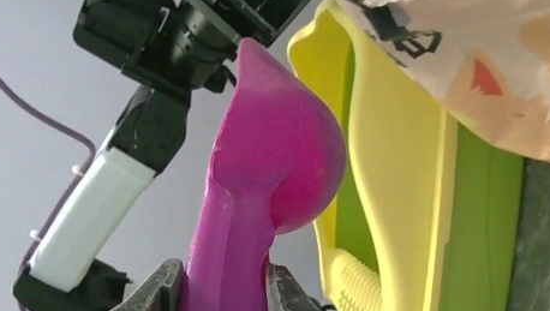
the spot at pixel x=9, y=167 z distance from camera:
0.899 m
depth of the spot at pixel x=408, y=255:
0.398 m
the spot at pixel x=509, y=54 / the spot at pixel x=161, y=103 distance:
0.302 m
the spot at pixel x=509, y=54 camera distance:
0.234 m
sensor-to-spot at pixel x=366, y=253 distance:
0.644 m
the spot at pixel x=161, y=103 observed depth:
0.460 m
